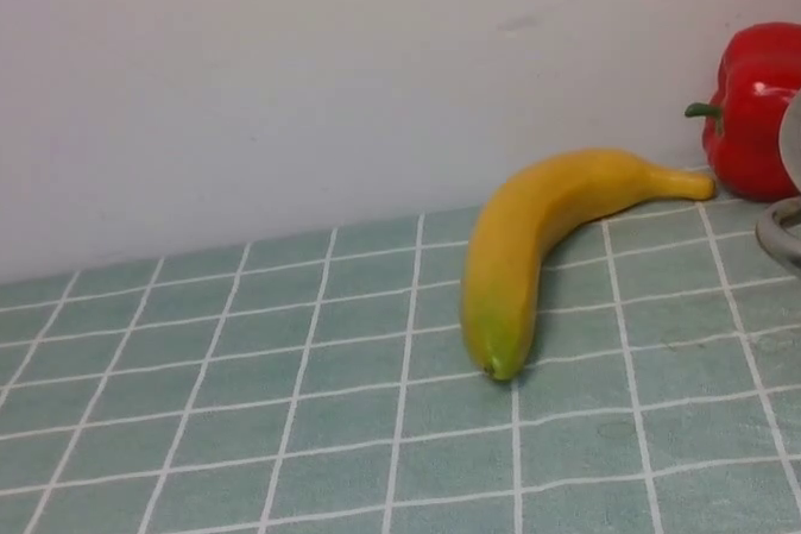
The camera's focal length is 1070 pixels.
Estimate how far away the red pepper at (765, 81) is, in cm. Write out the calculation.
True size: about 7.7 cm
Endpoints: (728, 188), (786, 23)
Size in the image = sqrt((786 - 728)^2 + (188 - 23)^2) = 175 px
Depth = focal length * true size / size in the image = 1070 * 7.7 / 175 = 47.1 cm
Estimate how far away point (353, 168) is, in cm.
54.2
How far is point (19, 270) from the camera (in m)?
0.564
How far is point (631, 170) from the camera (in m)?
0.518
